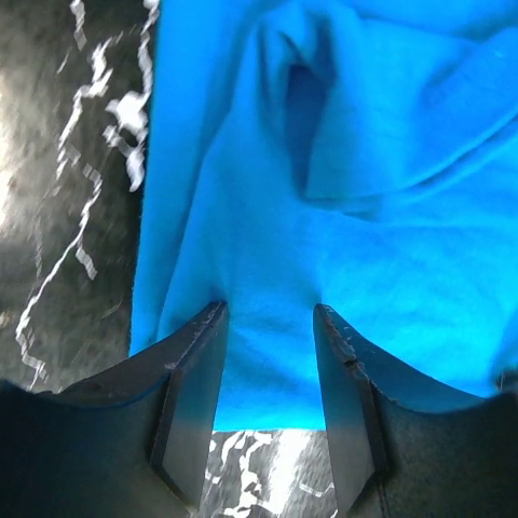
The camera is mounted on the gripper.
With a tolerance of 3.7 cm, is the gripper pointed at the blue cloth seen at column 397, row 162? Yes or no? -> No
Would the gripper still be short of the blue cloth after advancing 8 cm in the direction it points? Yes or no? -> No
